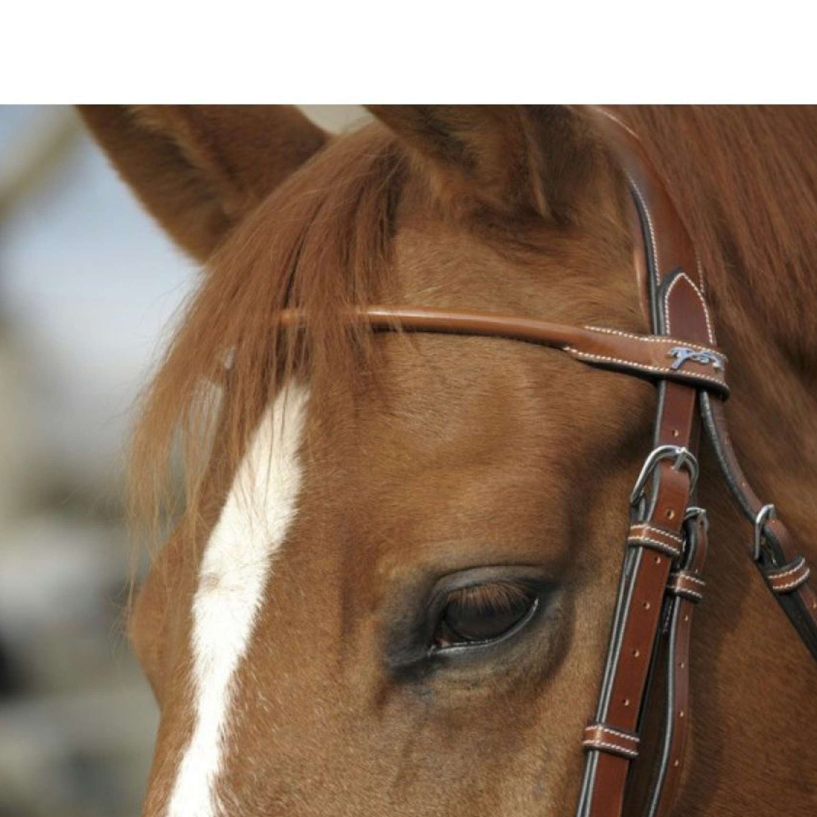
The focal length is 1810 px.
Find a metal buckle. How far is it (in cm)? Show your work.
Pixel: (655, 459)
Opposite edges: (630, 495), (692, 455)
Apparent size = √((692 - 630)² + (495 - 455)²) = 74 px
Actual size ≈ 2.9 cm
Depth = focal length · actual size / apparent size = 1810 · 2.9 / 74 = 70.9 cm
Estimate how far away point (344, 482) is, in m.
0.689
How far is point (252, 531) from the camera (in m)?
0.692
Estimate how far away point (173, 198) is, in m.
0.850
